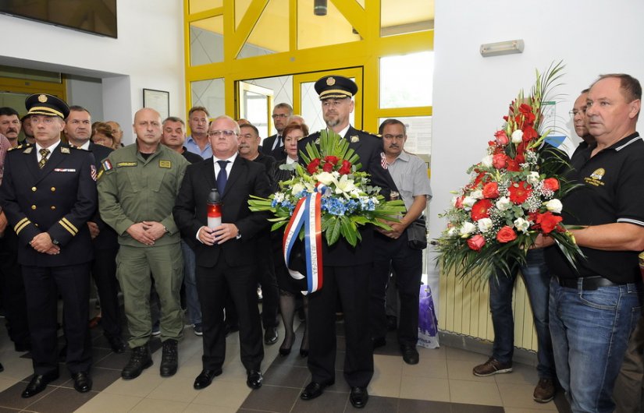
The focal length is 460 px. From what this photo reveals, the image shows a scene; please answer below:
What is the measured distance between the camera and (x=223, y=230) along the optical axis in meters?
2.79

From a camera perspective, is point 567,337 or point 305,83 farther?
point 305,83

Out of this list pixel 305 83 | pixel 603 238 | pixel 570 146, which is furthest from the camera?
pixel 305 83

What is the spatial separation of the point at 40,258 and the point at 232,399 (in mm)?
1510

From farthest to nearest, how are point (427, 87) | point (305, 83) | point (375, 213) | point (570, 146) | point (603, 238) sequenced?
point (305, 83) > point (427, 87) > point (570, 146) > point (375, 213) > point (603, 238)

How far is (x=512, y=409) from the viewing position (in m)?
2.74

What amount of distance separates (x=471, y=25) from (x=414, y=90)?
2132 mm

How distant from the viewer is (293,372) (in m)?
3.22

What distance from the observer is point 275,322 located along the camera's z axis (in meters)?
3.88

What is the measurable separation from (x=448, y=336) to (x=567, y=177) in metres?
1.97

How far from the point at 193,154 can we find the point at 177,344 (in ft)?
5.76

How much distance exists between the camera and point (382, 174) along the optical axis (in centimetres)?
281

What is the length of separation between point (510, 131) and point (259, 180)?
1.56 meters

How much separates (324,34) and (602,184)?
503 cm

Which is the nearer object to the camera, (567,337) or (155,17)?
(567,337)

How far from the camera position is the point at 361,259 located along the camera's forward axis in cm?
274

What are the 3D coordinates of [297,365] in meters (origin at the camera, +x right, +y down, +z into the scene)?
(-0.18, 1.16, 3.35)

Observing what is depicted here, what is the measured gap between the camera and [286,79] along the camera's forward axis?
6.62 m

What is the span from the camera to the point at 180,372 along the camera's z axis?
10.7 feet

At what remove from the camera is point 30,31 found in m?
5.55

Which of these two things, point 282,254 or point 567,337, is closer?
point 567,337

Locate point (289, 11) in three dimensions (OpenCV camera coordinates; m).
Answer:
(-0.45, -2.76, 6.51)

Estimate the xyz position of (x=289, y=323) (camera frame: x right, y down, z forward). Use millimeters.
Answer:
(-252, 902, 3535)
